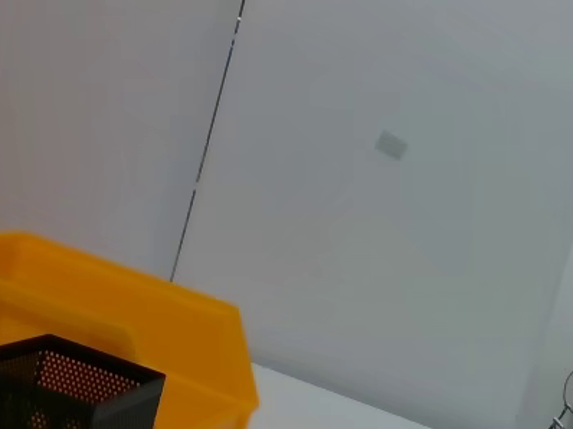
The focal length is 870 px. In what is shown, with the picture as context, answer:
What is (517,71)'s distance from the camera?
862 millimetres

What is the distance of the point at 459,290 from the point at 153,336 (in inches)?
14.86

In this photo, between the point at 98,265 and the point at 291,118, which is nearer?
the point at 98,265

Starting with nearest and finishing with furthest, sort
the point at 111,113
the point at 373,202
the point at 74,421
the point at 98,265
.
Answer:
1. the point at 74,421
2. the point at 98,265
3. the point at 111,113
4. the point at 373,202

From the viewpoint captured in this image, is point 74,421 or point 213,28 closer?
point 74,421

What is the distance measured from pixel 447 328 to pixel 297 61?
319 mm

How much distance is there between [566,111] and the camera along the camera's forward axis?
0.85m

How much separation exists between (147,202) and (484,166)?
33.7 centimetres

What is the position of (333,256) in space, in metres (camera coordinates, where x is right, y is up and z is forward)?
(0.049, -0.045, 0.919)

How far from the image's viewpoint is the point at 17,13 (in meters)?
0.64

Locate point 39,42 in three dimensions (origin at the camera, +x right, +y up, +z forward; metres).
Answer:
(-0.179, 0.125, 0.665)

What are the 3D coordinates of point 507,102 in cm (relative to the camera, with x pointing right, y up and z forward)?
(21.9, 11.1, 86.5)

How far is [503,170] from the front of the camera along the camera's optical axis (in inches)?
34.14

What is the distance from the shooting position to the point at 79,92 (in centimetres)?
72.8

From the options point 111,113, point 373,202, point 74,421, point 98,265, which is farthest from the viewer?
point 373,202

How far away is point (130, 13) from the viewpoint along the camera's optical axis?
0.76 meters

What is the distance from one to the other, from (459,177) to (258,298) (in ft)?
0.82

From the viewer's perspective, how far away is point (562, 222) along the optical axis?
33.55 inches

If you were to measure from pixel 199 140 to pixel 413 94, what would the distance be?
233 millimetres

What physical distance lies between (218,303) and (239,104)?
38.7 centimetres

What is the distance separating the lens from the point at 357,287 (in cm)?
91.2

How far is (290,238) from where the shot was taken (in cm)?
93.3
